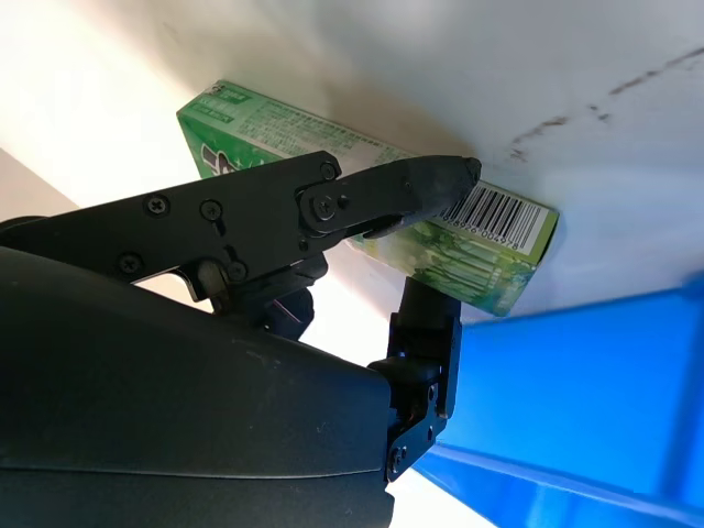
- point-to-point distance the surface at (596, 265)–the surface at (384, 319): 165 mm.
- camera-to-surface at (232, 239) distance: 84 mm.
- the surface at (561, 202) depth value: 141 mm.
